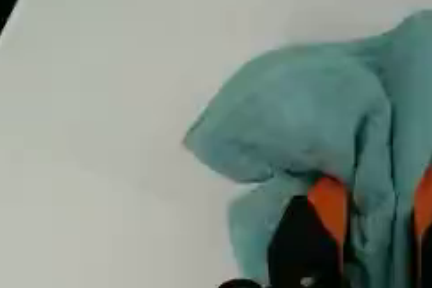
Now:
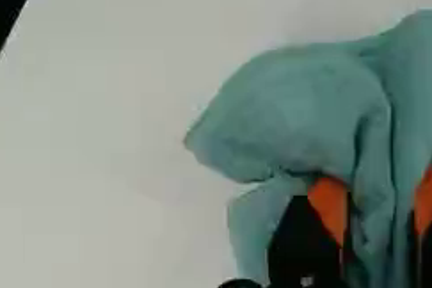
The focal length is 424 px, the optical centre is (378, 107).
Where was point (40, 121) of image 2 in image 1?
[26, 134]
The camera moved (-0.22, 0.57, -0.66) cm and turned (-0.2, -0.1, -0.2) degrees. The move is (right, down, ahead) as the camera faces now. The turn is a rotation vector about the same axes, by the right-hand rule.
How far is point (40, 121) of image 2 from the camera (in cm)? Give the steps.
In image 1: (26, 134)
Lens distortion: small
Corrected for the turn = (26, 134) rotated by (0.2, 0.1, 0.2) degrees = (27, 131)
Parallax in x = 27 - 40 = -13 px
Pixels from centre = 27 - 378 = -351 px
Depth = (focal length · move right - pixels from centre · move ahead) / parallax = (424 · (-0.22) - (-351) · (-0.66)) / (-13) = (-93.28 - 231.66) / (-13) = -324.94 / (-13) = 25.0 cm
